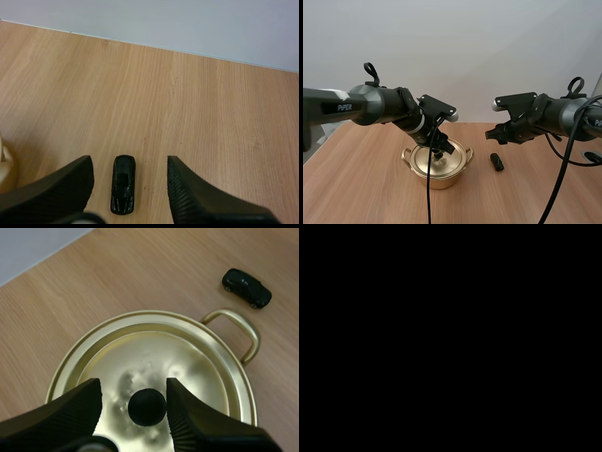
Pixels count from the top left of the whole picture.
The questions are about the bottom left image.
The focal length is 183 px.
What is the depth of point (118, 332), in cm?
17.1
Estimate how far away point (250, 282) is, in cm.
23.7
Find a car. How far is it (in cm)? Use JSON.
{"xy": [246, 287], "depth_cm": 23.6}
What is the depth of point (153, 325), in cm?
17.2
